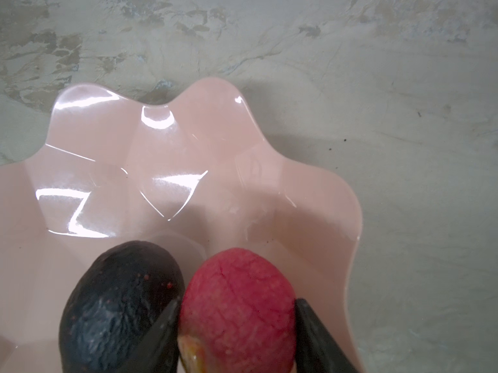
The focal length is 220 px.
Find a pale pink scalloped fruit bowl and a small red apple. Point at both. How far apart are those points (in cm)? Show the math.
Pale pink scalloped fruit bowl: pixel (199, 151), depth ≈ 17.3 cm
Small red apple: pixel (238, 268), depth ≈ 9.3 cm
Offset across the image ≈ 6.8 cm
Depth offset = 17.3 - 9.3 = 8.0 cm
Straight-line distance = √(offset across the image² + depth offset²) = √(6.8² + 8.0²) = 10.5 cm
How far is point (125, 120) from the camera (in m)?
0.166
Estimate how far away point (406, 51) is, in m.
0.216
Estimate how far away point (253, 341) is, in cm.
7.7
